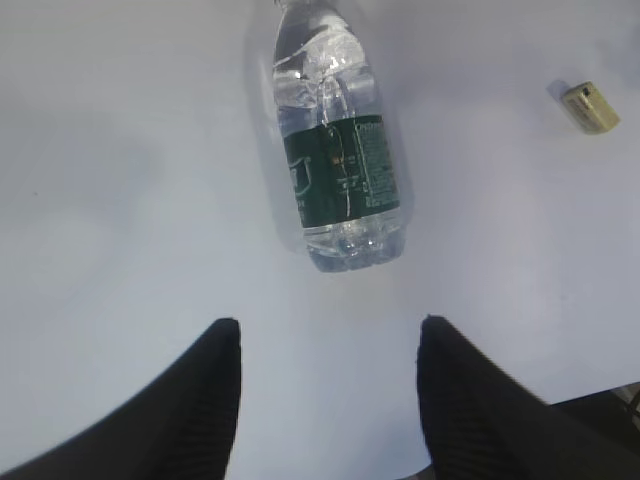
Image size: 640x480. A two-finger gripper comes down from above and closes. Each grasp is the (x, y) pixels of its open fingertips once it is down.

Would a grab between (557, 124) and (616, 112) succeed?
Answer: Yes

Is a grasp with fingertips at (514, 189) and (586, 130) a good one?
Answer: No

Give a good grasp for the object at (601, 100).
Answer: [[562, 128], [605, 93]]

